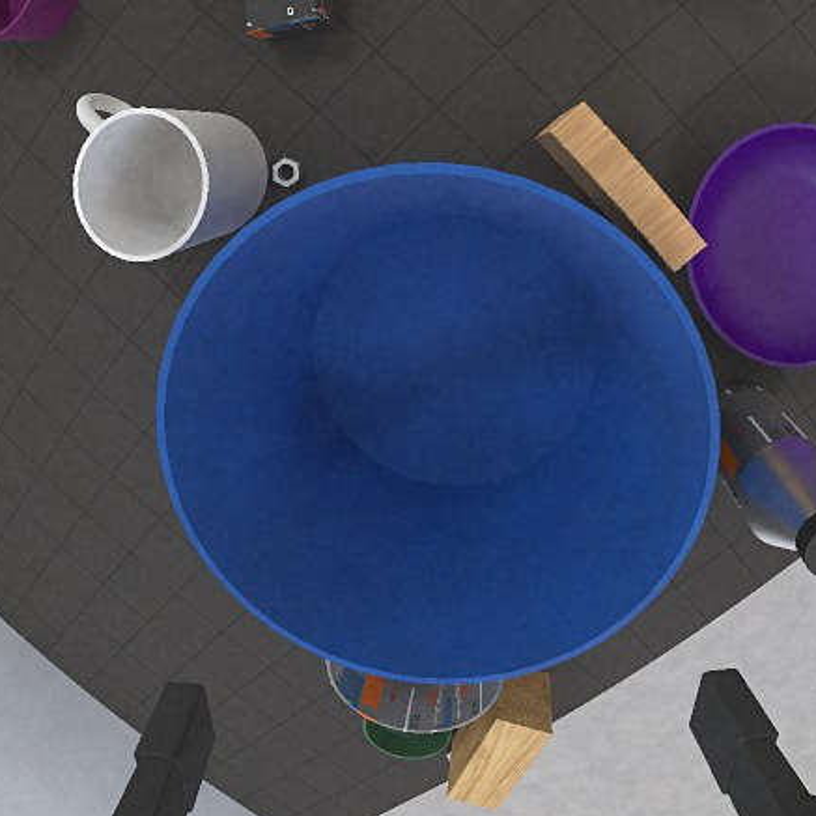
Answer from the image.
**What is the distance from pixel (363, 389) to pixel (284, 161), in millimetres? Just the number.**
155

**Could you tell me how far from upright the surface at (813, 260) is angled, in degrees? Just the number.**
90

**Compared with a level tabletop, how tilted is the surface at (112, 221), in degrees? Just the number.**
90

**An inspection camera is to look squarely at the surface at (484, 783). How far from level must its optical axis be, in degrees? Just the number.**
90

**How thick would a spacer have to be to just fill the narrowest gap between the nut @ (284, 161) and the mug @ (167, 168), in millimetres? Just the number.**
6

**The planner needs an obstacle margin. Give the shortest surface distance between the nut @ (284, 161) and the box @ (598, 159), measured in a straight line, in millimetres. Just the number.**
142

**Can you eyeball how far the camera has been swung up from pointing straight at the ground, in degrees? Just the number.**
22

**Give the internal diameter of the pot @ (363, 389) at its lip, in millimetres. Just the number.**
241

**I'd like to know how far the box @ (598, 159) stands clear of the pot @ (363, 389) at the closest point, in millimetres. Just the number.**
12

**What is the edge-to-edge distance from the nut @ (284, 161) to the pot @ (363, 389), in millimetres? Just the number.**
51

